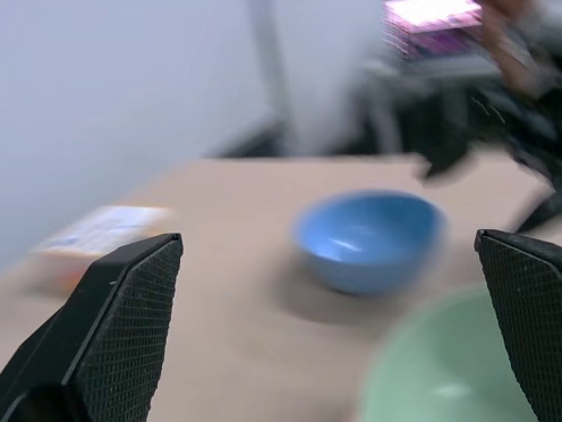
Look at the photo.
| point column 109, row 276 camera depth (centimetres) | 7.3 |
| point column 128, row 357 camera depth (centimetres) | 7.0 |
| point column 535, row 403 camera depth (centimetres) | 7.9 |
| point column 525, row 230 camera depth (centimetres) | 29.2 |
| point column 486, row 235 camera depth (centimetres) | 10.0 |
